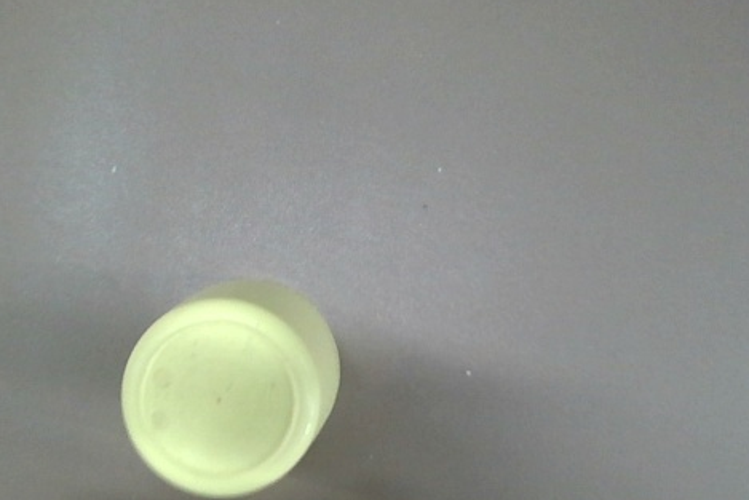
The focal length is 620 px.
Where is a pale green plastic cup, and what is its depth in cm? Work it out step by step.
Pixel: (232, 377)
Endpoints: (180, 304), (284, 473)
Size in the image = √((284 - 180)² + (473 - 304)²) = 198 px
True size ≈ 5.4 cm
Distance = focal length × true size / size in the image = 620 × 5.4 / 198 = 16.9 cm
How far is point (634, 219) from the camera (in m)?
0.245
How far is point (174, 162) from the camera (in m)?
0.246
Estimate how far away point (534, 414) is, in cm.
24.9
